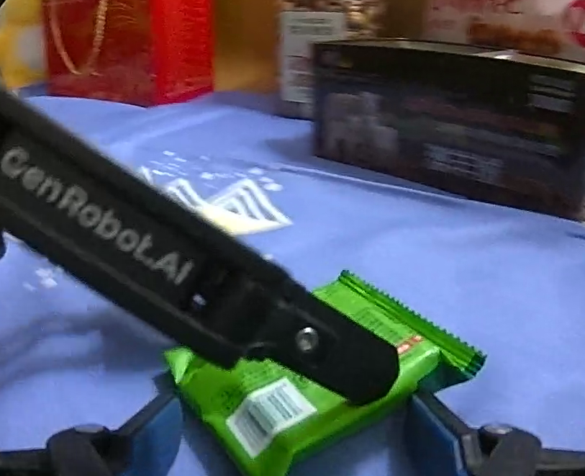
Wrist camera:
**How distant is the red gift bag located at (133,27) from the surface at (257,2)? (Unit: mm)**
140 mm.

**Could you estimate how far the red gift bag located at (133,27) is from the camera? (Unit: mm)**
519 mm.

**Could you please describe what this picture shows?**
A black gripper is positioned by a shiny green packet on a blue surface, with a dark box and a red bag-like object blurred in the background.

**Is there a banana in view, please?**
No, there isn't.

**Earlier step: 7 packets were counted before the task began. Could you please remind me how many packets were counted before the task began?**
7 packets.

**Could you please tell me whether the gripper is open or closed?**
It appears to be open.

